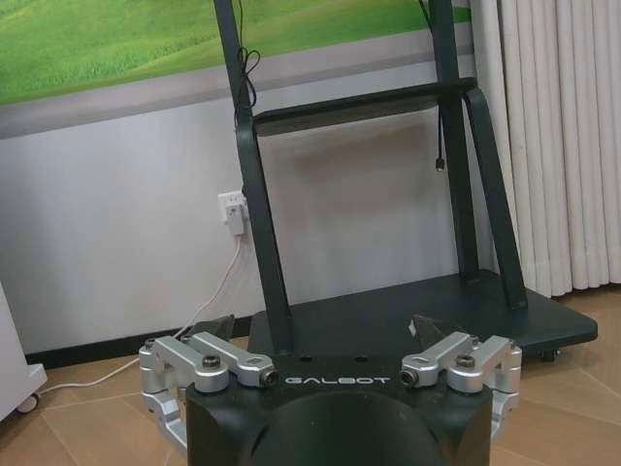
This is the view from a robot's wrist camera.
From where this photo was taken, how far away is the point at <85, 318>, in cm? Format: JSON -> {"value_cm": 115.2}
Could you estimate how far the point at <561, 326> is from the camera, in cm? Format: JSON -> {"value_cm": 73.1}
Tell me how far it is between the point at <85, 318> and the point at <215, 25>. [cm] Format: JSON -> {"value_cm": 93.6}
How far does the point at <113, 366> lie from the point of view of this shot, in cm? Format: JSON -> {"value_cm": 110.6}
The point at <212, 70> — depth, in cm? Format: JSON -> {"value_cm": 103.7}
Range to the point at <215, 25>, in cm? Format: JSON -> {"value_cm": 101.5}
